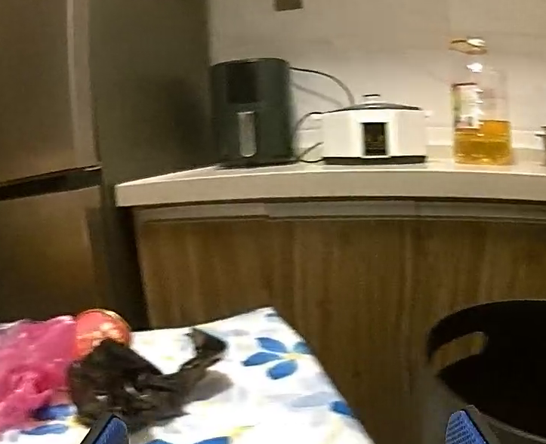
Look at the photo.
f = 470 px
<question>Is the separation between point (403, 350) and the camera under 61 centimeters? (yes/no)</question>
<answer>No</answer>
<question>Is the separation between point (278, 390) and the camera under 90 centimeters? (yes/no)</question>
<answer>Yes</answer>
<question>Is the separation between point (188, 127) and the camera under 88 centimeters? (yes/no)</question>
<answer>No</answer>
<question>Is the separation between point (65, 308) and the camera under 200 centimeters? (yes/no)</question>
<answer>Yes</answer>
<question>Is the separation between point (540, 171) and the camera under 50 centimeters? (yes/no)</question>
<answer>No</answer>
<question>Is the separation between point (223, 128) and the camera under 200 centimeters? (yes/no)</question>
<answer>Yes</answer>
